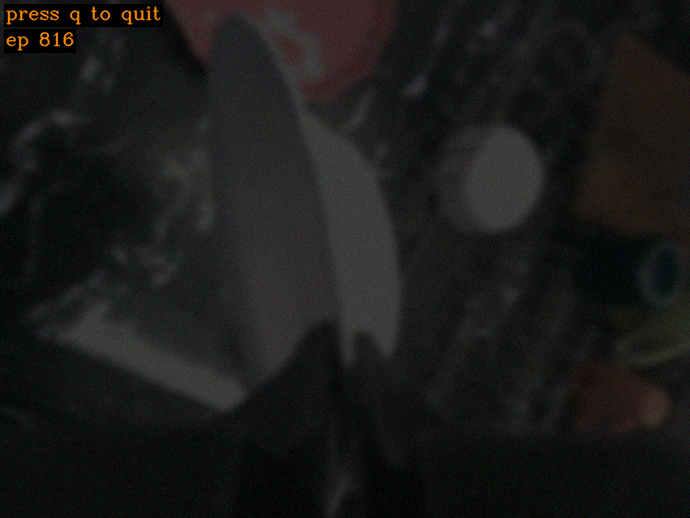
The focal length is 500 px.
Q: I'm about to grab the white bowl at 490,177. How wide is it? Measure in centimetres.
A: About 10.3 centimeters.
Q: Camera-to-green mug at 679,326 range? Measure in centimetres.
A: I'd say 57.0 centimeters.
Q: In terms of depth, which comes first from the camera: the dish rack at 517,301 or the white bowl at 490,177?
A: The white bowl is nearer the lens.
